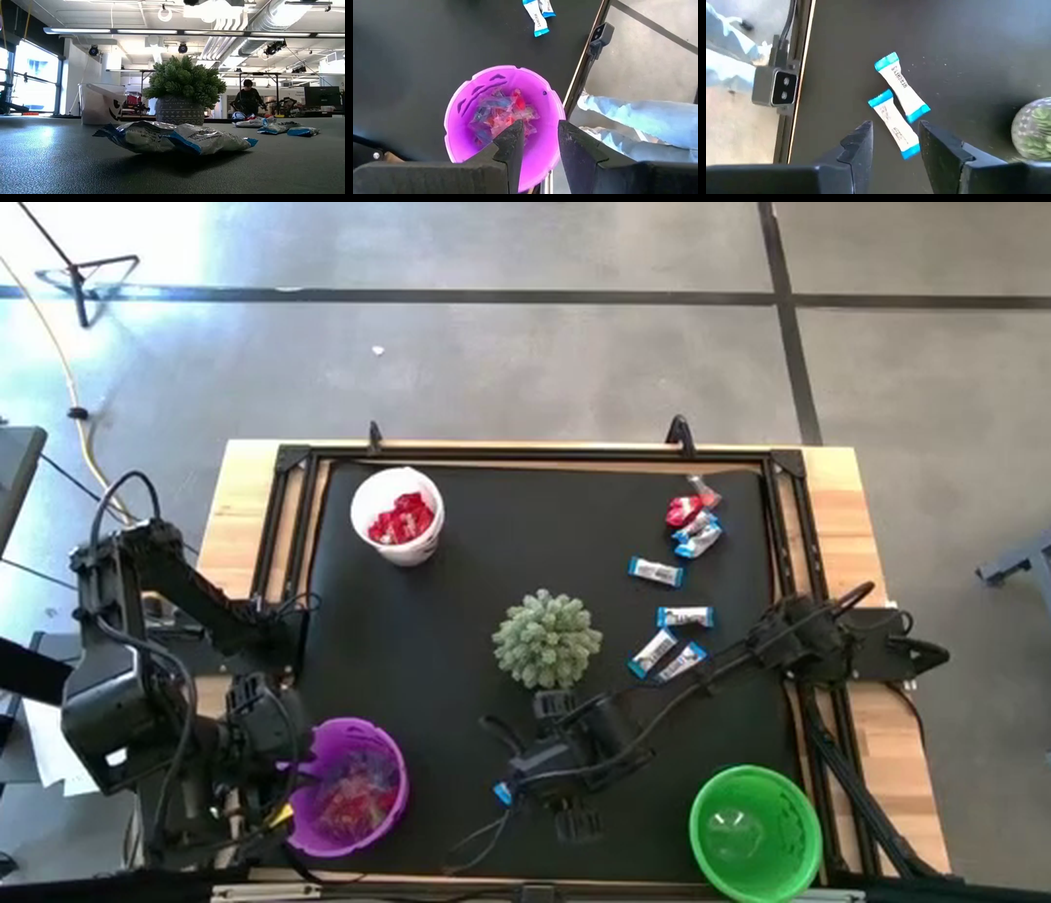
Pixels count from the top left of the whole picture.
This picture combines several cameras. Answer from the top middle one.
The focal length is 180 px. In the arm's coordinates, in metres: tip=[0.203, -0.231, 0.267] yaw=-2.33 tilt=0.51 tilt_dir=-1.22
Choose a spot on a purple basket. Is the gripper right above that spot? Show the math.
Purple basket: at (461, 108)
Where the gripper would land: (503, 120)
Offset right in the picture ≈ -0.072 m
Offset up in the picture ≈ 0.021 m
Picture right, in the arm's axes = (cos(yaw), sin(yaw)) = (cos(-2.33), sin(-2.33)) = (-0.688, -0.725)
Picture up, in the arm's axes = (-sin(yaw), cos(yaw)) = (0.725, -0.688)
Move = offset right * picture right + offset up * picture up = -0.072 * (-0.688, -0.725) + 0.021 * (0.725, -0.688) = (0.065, 0.038) m
New position = tip + move = (0.203, -0.231) + (0.065, 0.038) = (0.268, -0.193) m
Length of the move = sqrt(0.065^2 + 0.038^2) = 0.075 m
Lined up (within 0.02 m)? 0.075 >= 0.02, so no
